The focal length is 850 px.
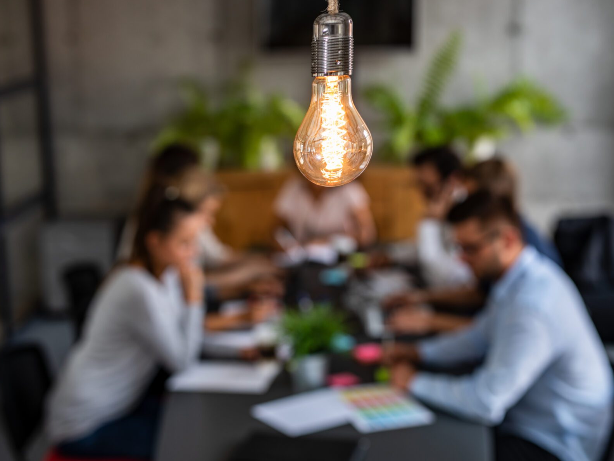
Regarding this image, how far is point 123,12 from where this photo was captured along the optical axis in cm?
723

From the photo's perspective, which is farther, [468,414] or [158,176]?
[158,176]

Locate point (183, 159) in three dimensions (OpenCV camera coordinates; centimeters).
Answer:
(-70, -40, 481)

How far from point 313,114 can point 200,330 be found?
84.0 inches

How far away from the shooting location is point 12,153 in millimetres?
6707

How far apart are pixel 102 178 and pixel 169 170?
288 centimetres

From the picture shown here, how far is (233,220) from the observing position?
6921mm

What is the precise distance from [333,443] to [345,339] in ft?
3.15

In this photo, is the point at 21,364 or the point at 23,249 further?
the point at 23,249

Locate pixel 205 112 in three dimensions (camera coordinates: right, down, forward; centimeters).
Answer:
(-84, -98, 703)

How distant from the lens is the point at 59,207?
7451mm

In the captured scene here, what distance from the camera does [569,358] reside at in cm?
312

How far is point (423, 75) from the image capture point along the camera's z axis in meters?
7.24

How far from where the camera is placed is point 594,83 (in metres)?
7.12

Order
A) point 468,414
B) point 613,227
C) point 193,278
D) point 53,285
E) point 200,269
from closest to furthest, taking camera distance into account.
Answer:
1. point 468,414
2. point 193,278
3. point 200,269
4. point 613,227
5. point 53,285

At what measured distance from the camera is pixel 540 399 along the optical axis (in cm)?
320

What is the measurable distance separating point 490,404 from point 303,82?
489 cm

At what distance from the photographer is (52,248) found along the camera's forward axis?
22.0ft

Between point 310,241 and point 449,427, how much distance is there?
2.68 metres

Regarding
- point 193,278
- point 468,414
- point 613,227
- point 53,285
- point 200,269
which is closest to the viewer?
point 468,414

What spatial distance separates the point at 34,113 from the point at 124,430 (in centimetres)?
449

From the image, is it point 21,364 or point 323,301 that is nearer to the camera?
point 21,364

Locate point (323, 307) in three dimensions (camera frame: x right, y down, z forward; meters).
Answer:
(0.07, 0.31, 3.40)
